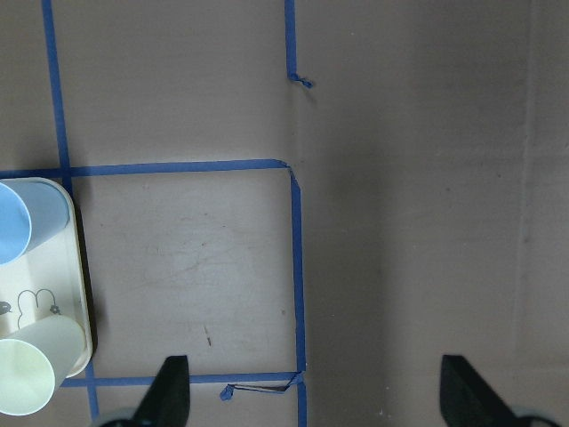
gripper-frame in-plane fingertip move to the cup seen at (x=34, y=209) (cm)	24.0 to the left, then 3.9 up
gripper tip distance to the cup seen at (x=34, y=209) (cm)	32.3
